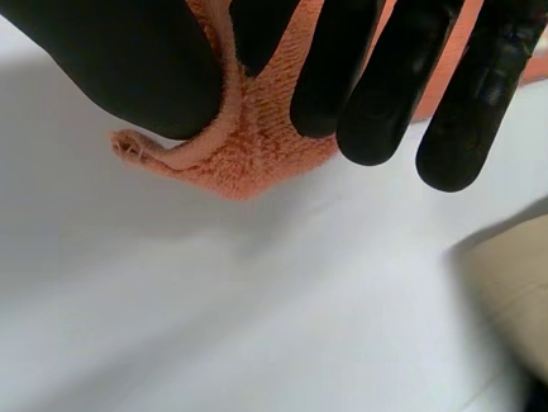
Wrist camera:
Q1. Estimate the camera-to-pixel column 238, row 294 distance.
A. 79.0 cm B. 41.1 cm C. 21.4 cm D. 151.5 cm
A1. C

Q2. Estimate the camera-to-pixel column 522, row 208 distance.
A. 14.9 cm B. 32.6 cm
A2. B

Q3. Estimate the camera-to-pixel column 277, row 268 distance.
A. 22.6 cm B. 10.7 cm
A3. A

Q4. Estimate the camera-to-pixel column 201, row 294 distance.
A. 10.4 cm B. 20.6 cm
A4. B

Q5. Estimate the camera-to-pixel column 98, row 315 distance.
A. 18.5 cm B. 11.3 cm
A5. A

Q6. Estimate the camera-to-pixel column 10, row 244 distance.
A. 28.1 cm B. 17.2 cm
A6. B

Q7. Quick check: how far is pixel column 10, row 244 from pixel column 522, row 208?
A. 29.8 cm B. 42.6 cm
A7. A

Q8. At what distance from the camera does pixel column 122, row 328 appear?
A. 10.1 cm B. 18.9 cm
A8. B

